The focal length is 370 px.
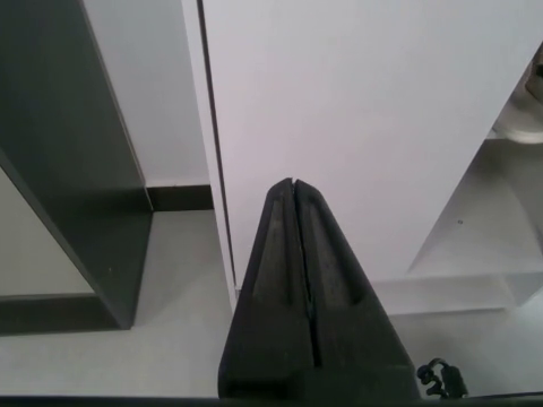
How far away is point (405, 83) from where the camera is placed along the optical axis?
263 millimetres

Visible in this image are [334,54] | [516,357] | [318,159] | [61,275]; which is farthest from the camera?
[516,357]

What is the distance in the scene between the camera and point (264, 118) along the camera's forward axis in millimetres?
276

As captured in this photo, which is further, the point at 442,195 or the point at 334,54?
the point at 442,195

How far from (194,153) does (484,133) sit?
43.9 cm

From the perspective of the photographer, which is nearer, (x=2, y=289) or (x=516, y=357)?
(x=2, y=289)

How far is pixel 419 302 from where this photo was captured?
1.902 feet

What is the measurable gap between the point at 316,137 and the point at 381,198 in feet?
0.346

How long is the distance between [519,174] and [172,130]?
1.713 ft

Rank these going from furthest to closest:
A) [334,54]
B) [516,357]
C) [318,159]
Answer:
[516,357] → [318,159] → [334,54]

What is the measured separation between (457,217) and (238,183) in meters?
0.360

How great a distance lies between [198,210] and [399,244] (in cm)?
41.2

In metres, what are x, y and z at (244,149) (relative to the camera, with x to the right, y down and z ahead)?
(-0.022, -0.043, 0.298)

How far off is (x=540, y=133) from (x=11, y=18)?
0.481 metres

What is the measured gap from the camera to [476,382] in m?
0.524

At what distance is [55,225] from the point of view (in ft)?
1.162

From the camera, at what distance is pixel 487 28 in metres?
0.238

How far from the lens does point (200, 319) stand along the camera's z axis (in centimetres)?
57.5

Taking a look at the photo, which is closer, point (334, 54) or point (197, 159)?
point (334, 54)

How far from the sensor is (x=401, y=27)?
0.765ft

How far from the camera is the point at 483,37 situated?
0.243 meters

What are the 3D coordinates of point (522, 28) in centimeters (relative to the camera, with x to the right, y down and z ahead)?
(16.1, -11.2, 24.0)

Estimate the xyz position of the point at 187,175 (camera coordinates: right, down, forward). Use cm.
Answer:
(-15.1, -4.9, 65.4)
